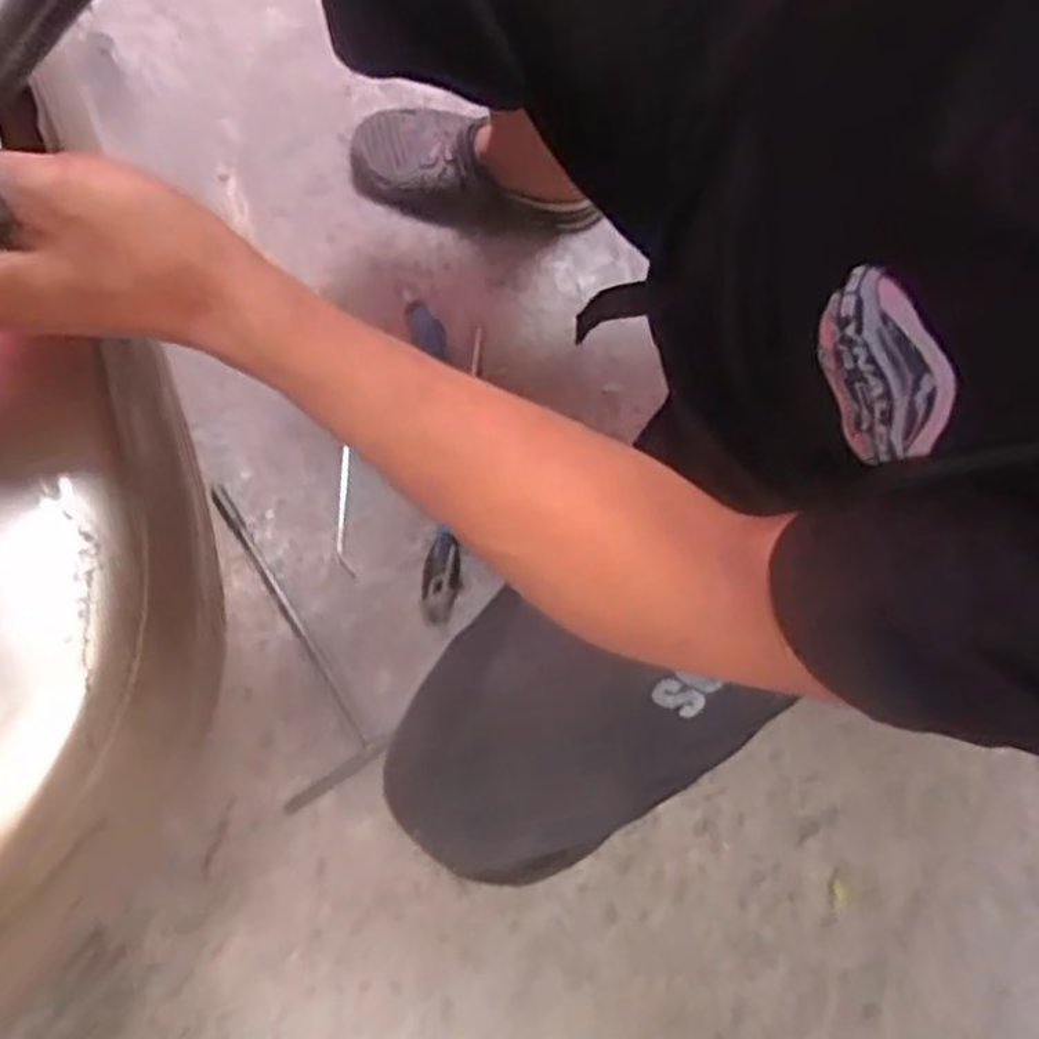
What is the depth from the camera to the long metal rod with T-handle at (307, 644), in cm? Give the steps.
Edges: (218, 484), (295, 813)
Actual size across the line of sight ≈ 31.5 cm
Size in pixels = √((295 - 218)² + (813 - 484)²) = 338 px
Focal length ≈ 910 px
Distance = focal length · actual size / size in pixels = 910 · 31.5 / 338 = 84.8 cm
